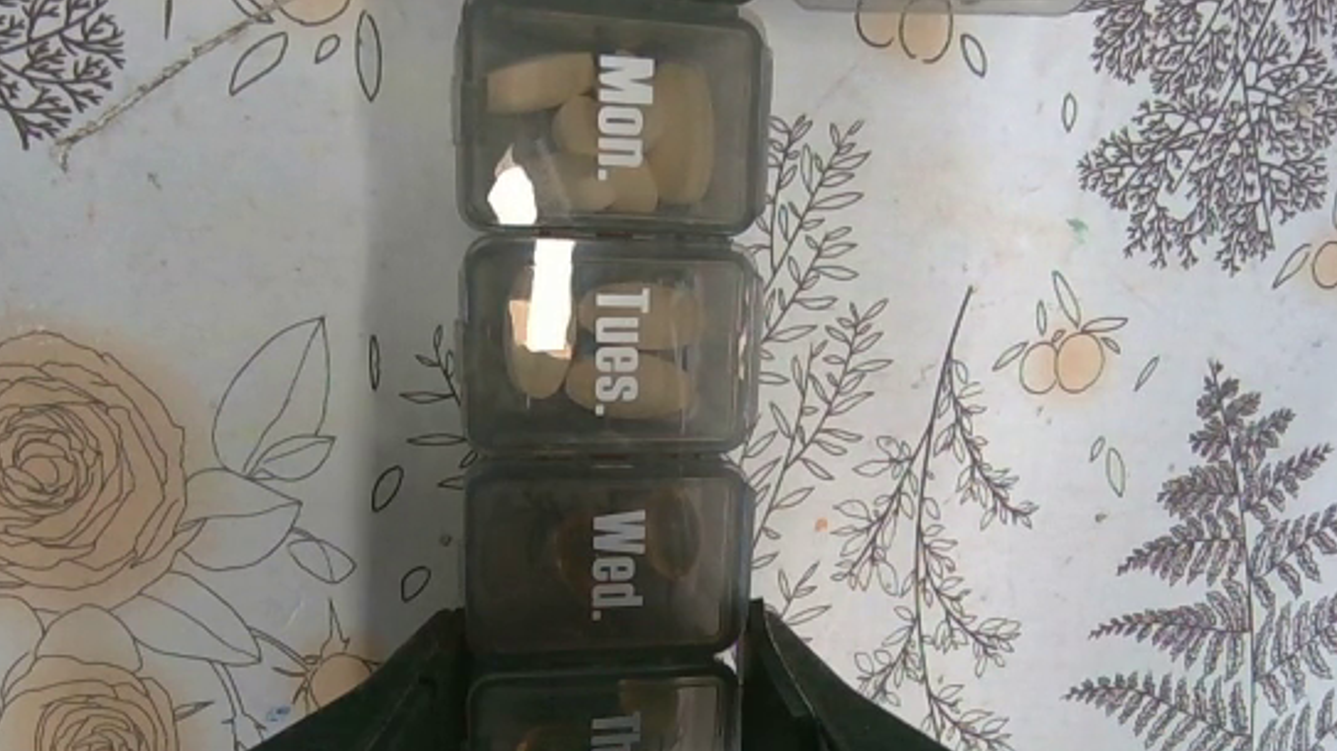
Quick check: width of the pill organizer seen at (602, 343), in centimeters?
2.7 cm

